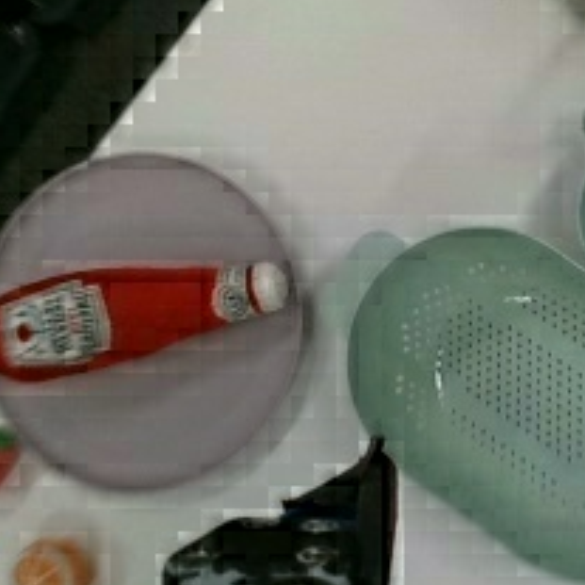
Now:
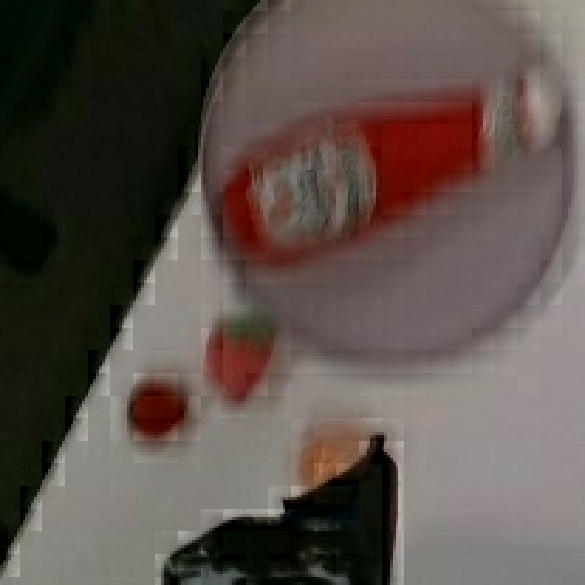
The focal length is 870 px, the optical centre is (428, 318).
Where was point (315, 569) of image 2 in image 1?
on the gripper
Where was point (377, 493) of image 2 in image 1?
on the gripper
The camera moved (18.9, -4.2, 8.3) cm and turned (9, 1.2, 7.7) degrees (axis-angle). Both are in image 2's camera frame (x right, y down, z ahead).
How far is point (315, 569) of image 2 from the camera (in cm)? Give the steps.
Match in image 1: it moves with the camera, so can't triangulate
Depth ≈ 10.8 cm
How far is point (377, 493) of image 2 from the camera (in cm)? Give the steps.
Match in image 1: it moves with the camera, so can't triangulate
Depth ≈ 13.5 cm
